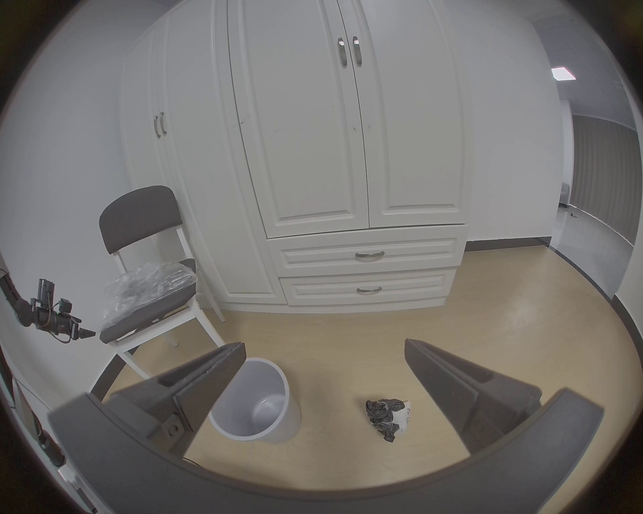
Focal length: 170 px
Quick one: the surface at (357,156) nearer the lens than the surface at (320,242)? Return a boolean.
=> True
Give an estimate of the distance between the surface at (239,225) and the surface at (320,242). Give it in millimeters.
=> 340
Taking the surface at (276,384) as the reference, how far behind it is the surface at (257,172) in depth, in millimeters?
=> 82
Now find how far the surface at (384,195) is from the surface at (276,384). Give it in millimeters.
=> 714
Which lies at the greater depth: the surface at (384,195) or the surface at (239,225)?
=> surface at (239,225)
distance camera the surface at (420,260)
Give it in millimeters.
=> 628
